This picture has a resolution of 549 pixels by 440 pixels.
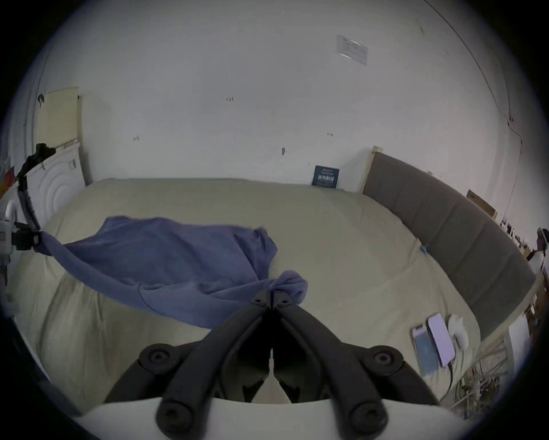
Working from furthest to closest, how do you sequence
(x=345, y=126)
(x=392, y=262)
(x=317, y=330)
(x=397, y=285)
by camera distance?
1. (x=345, y=126)
2. (x=392, y=262)
3. (x=397, y=285)
4. (x=317, y=330)

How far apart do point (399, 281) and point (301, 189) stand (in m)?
0.663

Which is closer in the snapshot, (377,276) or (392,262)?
(377,276)

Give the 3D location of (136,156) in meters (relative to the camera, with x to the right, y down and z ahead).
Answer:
(-0.933, -0.431, 0.784)

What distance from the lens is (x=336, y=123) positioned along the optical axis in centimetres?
83.2

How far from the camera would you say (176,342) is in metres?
0.203

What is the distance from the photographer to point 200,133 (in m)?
0.792

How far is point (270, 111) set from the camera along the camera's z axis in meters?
0.777

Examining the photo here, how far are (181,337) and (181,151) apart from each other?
97.0 centimetres

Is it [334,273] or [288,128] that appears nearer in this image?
[334,273]

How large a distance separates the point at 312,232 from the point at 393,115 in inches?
42.70

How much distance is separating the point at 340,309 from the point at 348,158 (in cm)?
96.0

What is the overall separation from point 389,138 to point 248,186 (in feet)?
3.422

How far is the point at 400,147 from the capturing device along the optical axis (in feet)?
3.009

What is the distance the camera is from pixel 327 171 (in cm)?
100.6

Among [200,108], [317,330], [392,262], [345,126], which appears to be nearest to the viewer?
[317,330]

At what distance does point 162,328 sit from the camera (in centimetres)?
21.6

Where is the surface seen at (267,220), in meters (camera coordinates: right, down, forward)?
(-0.025, 0.000, 0.575)

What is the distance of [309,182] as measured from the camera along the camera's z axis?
1.044 meters

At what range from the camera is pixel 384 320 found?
0.278m

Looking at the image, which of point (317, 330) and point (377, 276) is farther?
point (377, 276)

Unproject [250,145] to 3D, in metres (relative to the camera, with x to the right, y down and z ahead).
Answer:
(-0.141, -0.435, 0.875)

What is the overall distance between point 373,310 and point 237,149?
96.3 centimetres
